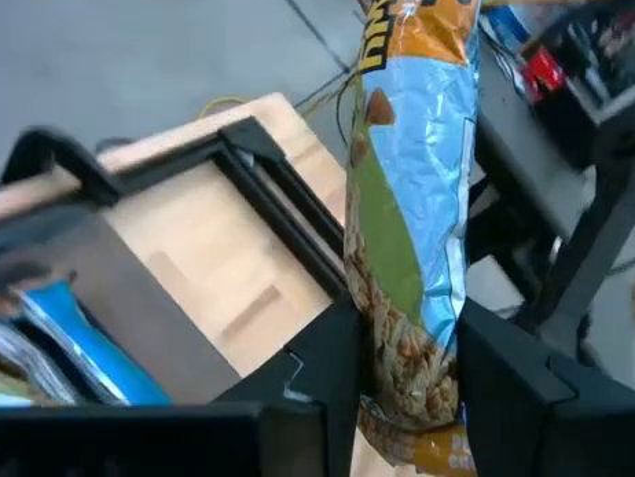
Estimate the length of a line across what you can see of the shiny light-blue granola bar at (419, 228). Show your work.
Real size ~ 2.5 cm
Endpoints: (345, 227), (465, 229)
Apparent size = sqrt((465 - 345)**2 + (229 - 227)**2) = 120 px
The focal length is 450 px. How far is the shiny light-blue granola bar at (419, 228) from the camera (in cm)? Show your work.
Distance from the camera = focal length * real size / apparent size = 450 * 2.5 / 120 = 9.4 cm
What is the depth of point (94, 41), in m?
1.536
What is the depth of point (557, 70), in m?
0.936
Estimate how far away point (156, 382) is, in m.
0.326
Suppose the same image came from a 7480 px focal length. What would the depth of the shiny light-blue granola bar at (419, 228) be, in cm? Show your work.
Distance from the camera = focal length * real size / apparent size = 7480 * 2.5 / 120 = 155.8 cm
